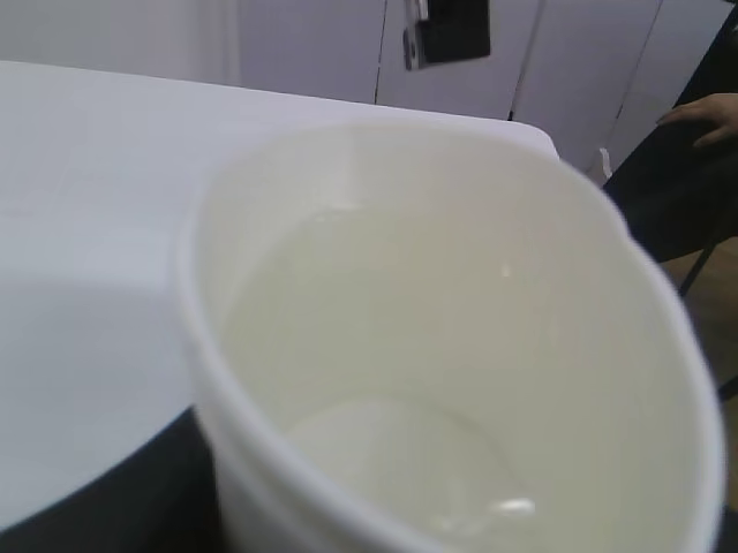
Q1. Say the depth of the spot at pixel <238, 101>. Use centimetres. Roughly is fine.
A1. 50 centimetres

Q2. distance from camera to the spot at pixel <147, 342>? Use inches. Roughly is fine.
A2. 10 inches

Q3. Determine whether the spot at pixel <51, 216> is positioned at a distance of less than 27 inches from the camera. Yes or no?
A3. Yes

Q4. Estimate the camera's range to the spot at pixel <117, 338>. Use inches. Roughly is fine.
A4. 11 inches

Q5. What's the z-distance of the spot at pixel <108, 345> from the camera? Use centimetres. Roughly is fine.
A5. 26 centimetres

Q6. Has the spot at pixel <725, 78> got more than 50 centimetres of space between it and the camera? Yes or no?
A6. Yes

